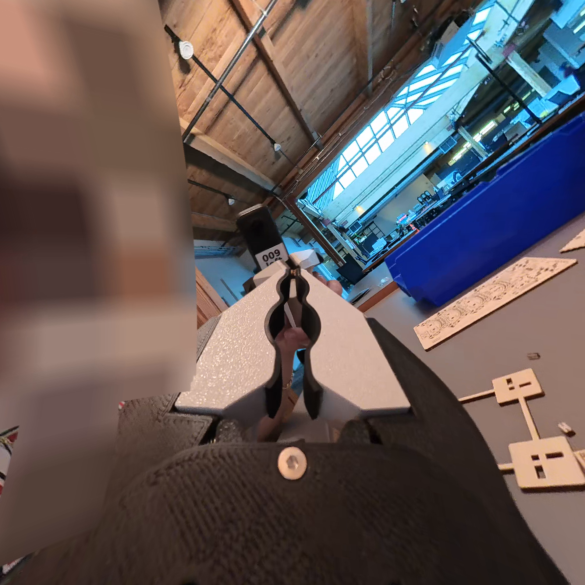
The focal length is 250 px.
the spot at pixel (388, 408) vs the spot at pixel (248, 11), which is further away
Options: the spot at pixel (388, 408) | the spot at pixel (248, 11)
-> the spot at pixel (248, 11)
Is the spot at pixel (483, 258) or is the spot at pixel (495, 163) the farther one from the camera?
Options: the spot at pixel (483, 258) | the spot at pixel (495, 163)
-> the spot at pixel (495, 163)
Give me the range from the camera to the spot at pixel (210, 182).
Options: 4.05 m | 2.45 m
-> 4.05 m
